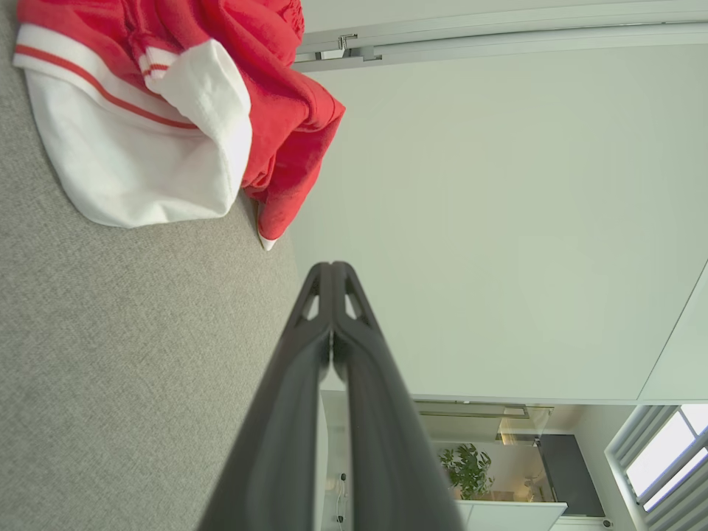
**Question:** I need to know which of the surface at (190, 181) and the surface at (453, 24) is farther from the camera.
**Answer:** The surface at (453, 24).

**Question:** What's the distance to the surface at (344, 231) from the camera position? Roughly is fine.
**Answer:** 0.82 metres.

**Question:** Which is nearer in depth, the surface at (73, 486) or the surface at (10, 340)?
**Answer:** The surface at (10, 340).

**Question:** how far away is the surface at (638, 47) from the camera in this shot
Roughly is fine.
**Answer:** 0.57 metres.

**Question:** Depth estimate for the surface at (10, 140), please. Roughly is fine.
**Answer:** 0.11 metres.

